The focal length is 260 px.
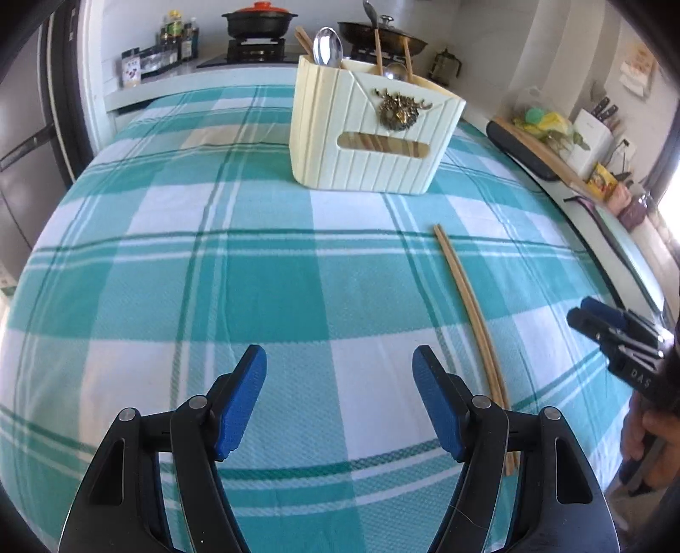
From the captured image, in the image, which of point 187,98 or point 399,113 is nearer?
point 399,113

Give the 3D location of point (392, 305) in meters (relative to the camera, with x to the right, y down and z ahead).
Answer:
(0.039, 0.017, 0.186)

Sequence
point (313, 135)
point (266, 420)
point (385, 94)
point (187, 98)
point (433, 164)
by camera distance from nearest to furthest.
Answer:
point (266, 420) → point (385, 94) → point (313, 135) → point (433, 164) → point (187, 98)

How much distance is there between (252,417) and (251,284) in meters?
0.089

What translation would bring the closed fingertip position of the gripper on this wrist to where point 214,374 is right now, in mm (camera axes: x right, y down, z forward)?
(-71, 19, 3)

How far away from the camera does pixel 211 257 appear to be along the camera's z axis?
7.15 inches

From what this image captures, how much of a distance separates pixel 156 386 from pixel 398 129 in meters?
0.271

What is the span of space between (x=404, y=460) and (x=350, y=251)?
15.7 centimetres

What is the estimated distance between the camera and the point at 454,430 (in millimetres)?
66

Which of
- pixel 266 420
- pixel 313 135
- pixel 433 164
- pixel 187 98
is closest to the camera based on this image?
pixel 266 420

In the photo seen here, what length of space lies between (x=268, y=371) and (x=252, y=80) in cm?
63.3

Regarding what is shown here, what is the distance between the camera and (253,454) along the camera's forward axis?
11.2 centimetres

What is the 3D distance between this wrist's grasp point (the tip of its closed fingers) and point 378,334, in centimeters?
4.8

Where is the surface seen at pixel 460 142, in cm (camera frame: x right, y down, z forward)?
(26.7, -30.0, 46.6)

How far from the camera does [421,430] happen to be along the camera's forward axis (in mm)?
134

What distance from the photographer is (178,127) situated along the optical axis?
0.314 metres

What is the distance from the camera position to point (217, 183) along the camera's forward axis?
23.5 centimetres

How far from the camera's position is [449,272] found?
218 mm

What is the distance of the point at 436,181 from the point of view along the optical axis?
318mm

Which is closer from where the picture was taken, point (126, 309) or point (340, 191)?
point (126, 309)

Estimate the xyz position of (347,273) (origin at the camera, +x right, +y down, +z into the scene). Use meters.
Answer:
(0.007, -0.006, 0.196)

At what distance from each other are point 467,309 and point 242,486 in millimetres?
201

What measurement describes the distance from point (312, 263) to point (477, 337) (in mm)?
140

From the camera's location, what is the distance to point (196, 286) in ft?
0.542

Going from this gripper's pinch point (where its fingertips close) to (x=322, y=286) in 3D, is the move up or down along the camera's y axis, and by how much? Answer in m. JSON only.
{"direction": "up", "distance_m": 0.031}

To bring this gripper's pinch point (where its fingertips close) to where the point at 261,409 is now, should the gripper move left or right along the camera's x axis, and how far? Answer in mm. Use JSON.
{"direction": "left", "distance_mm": 42}

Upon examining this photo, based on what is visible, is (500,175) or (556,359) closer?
(556,359)
